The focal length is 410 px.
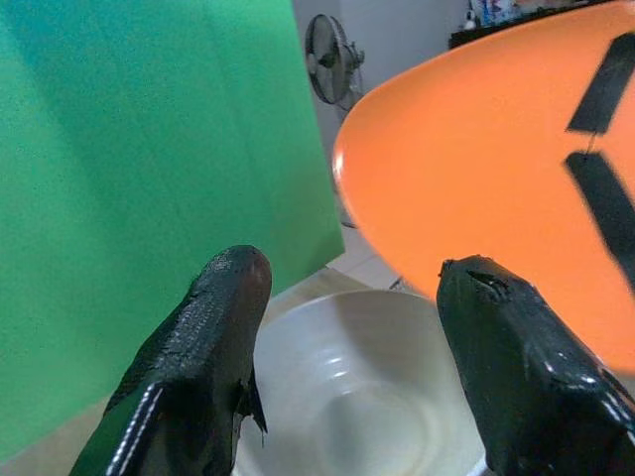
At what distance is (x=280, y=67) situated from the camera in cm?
38.3

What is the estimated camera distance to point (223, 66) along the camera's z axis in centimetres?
35.1

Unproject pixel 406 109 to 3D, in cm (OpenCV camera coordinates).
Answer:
(5.0, -7.9, 24.3)

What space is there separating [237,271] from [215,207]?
31.1 centimetres

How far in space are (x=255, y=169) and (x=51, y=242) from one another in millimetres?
180

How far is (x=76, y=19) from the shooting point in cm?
28.2

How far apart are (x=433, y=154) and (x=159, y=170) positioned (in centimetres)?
22.8

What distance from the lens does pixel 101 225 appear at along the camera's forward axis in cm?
32.1

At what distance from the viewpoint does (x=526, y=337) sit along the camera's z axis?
6.4 cm

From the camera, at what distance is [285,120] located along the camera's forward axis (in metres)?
0.399

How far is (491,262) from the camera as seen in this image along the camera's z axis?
8.5 centimetres

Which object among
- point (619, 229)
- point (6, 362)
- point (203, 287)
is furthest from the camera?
point (6, 362)

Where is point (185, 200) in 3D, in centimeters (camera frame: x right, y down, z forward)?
(-12.1, -3.5, 35.7)

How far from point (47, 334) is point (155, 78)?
21.8 centimetres

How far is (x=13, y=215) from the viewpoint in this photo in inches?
11.25

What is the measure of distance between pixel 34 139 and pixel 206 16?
0.165 m

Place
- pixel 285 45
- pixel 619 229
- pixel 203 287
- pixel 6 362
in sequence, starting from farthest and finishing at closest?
1. pixel 285 45
2. pixel 6 362
3. pixel 619 229
4. pixel 203 287

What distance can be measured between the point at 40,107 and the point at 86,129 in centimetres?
3.1

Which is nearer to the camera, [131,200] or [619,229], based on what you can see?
[619,229]

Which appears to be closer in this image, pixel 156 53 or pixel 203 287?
pixel 203 287

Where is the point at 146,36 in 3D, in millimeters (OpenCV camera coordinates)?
(-136, -158, 310)

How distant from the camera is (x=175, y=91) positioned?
332 mm

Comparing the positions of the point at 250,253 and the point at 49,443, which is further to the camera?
the point at 49,443
